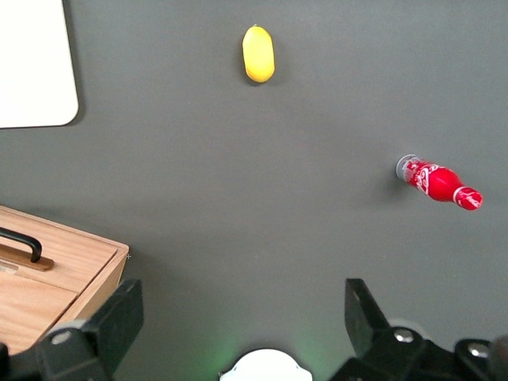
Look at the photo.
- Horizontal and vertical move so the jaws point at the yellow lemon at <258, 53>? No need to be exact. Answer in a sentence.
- Lining up the fingers on the yellow lemon at <258, 53> means moving them 0 centimetres to the right and 18 centimetres up.
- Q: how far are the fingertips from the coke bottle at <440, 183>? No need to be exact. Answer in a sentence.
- Measured from the fingertips, the coke bottle at <440, 183> is 43 centimetres away.
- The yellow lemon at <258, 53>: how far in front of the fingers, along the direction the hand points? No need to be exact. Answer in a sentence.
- Along where the gripper points, the separation between its tips and the yellow lemon at <258, 53> is 39 centimetres.
